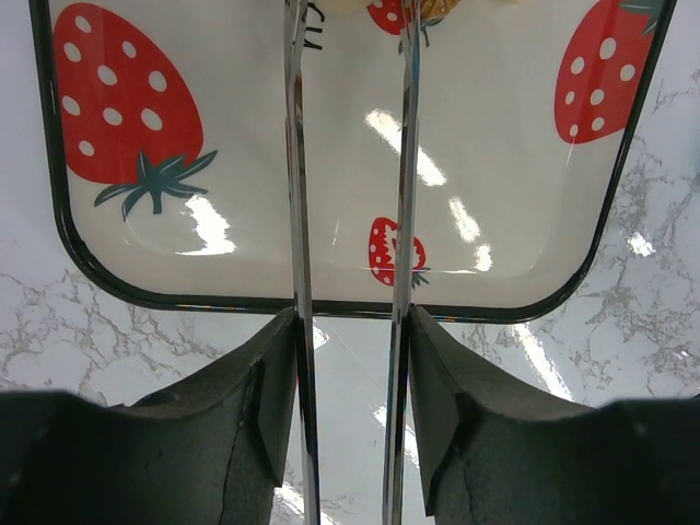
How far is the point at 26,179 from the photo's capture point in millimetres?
193

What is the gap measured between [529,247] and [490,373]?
16.9cm

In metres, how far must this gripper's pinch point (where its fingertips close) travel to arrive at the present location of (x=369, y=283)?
0.08

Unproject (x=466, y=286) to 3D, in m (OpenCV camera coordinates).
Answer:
(0.062, 0.012, 0.241)

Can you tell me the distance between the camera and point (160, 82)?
18.5 centimetres

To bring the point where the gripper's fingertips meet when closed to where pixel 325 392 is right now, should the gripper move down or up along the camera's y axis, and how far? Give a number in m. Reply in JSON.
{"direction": "down", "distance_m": 0.058}

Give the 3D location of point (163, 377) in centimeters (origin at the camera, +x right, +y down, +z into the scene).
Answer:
(-10.8, 6.4, 23.8)

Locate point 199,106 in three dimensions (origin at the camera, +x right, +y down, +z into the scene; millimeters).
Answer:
(-70, -70, 190)

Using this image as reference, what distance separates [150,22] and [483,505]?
20.6 cm

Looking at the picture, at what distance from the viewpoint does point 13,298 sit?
21.1 centimetres

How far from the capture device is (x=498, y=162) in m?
0.22

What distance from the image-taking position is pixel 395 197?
8.61 inches

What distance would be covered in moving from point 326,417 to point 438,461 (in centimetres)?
18.5

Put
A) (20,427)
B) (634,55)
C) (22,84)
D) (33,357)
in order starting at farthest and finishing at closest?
(33,357)
(634,55)
(22,84)
(20,427)

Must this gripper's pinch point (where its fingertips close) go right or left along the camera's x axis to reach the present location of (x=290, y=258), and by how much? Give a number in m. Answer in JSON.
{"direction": "left", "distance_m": 0.032}

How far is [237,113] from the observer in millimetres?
194

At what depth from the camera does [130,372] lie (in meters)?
0.23

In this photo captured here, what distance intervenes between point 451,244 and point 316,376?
0.11 meters

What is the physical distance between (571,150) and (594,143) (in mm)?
11

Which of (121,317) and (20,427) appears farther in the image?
(121,317)

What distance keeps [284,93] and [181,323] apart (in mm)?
130

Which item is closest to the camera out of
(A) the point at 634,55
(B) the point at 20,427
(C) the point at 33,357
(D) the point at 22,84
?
(B) the point at 20,427

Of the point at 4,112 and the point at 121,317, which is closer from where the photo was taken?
the point at 4,112

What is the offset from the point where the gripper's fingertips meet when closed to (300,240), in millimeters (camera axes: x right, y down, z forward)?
(-27, -31, 70)

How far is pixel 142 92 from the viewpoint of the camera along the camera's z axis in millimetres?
185

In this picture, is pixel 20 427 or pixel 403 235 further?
pixel 403 235

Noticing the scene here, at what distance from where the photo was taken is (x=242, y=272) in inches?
8.63
